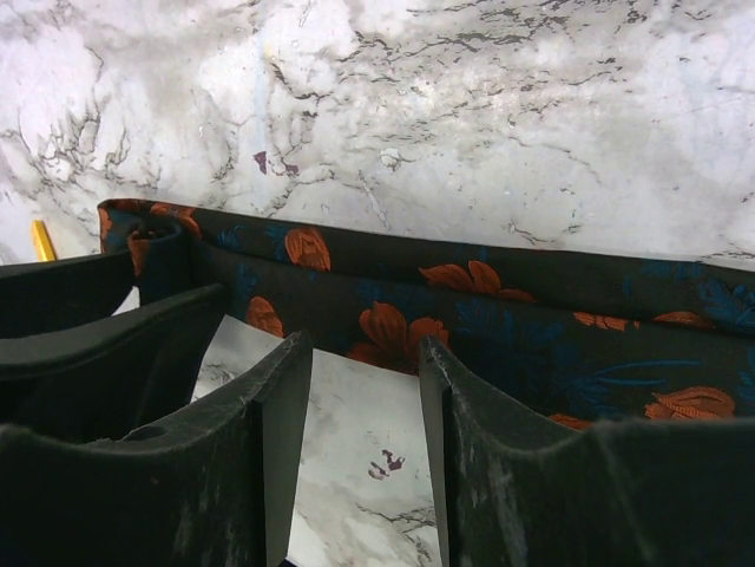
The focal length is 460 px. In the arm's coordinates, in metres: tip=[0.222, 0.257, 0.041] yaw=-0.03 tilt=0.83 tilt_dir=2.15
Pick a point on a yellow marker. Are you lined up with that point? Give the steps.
Yellow marker: pixel (38, 235)
Where the gripper would land if lowered vertically: (392, 332)
Offset right in the picture ≈ -0.273 m
Offset up in the picture ≈ 0.023 m
Picture right, in the arm's axes = (cos(yaw), sin(yaw)) = (cos(-0.03), sin(-0.03)) = (1.000, -0.030)
Picture up, in the arm's axes = (-sin(yaw), cos(yaw)) = (0.030, 1.000)
Move = offset right * picture right + offset up * picture up = -0.273 * (1.000, -0.030) + 0.023 * (0.030, 1.000) = (-0.272, 0.031) m
Target = tip + move = (0.222, 0.257) + (-0.272, 0.031) = (-0.050, 0.288) m
Distance to move = sqrt((-0.272)^2 + 0.031^2) = 0.274 m
Lined up (within 0.02 m)? 0.274 >= 0.02, so no
